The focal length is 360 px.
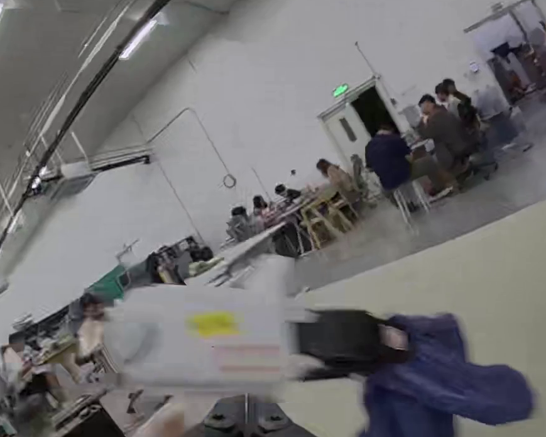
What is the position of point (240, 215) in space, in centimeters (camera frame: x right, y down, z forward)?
(-49.1, -4.1, 547.8)

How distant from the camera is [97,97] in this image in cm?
772.7

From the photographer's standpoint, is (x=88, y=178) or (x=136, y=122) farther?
(x=136, y=122)

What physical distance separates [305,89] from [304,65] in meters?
0.53

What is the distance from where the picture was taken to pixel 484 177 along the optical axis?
13.459 feet

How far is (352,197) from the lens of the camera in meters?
6.12

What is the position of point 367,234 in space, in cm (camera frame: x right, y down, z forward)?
(128.3, 21.2, 476.1)

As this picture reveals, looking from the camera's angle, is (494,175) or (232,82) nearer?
(494,175)

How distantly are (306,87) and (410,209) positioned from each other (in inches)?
161.28

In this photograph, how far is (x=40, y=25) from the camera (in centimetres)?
441.6

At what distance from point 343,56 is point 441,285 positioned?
22.254ft

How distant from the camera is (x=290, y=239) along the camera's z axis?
5.89m

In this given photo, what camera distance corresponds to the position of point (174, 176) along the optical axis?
31.469 feet

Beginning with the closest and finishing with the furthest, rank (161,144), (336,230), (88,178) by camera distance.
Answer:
(336,230) < (88,178) < (161,144)

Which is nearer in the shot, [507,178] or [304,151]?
[507,178]

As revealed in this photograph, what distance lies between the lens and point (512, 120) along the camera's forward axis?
4.97 metres

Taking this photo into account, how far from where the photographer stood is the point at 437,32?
5884 mm

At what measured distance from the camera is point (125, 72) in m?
7.52

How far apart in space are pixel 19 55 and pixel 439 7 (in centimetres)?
764.1

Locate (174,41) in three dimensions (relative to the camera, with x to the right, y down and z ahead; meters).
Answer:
(-2.208, -4.134, 7.477)

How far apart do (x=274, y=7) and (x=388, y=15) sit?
2462 millimetres

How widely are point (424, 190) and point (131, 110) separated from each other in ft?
27.91

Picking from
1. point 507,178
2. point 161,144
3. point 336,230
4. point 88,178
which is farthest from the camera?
point 161,144
